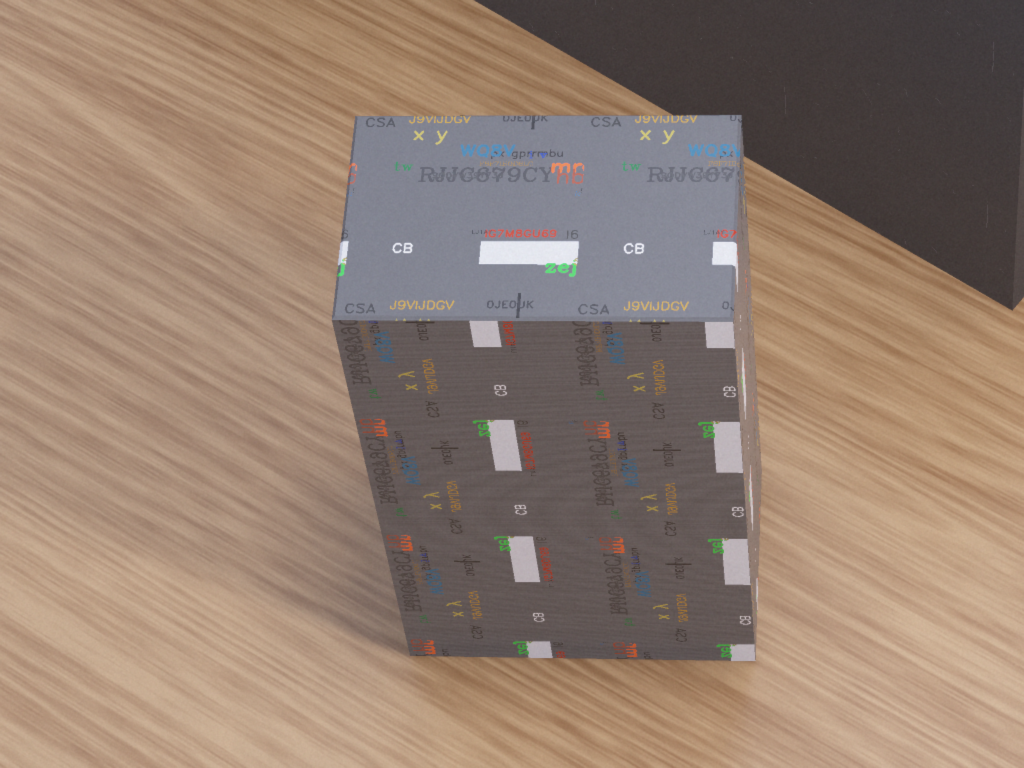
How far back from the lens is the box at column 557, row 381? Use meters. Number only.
0.851
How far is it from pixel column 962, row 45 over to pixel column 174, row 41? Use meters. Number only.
0.282
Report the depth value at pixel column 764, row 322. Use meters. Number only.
1.024
